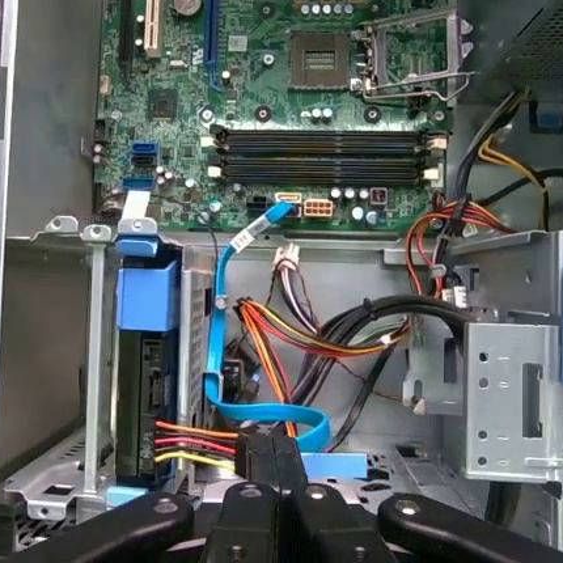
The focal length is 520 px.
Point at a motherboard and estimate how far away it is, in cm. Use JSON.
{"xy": [280, 66], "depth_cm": 36.0}
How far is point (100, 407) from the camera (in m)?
0.225
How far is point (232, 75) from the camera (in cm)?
36.3
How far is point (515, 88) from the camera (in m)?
0.327
